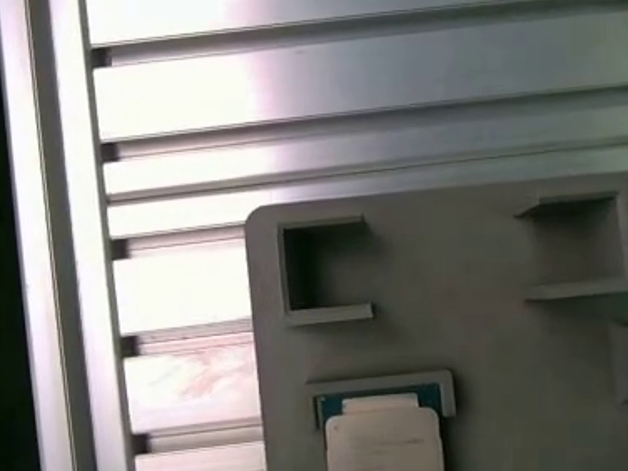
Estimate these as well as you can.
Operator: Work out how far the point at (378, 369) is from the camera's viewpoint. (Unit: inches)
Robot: 10.2 inches
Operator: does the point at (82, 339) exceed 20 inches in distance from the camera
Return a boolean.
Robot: False
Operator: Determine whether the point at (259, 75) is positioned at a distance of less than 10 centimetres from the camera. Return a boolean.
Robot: False
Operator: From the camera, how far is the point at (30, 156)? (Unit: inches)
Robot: 11.2 inches
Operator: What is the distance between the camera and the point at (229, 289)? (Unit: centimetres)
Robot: 27.4 centimetres
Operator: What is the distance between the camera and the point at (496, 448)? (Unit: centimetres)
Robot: 25.3 centimetres
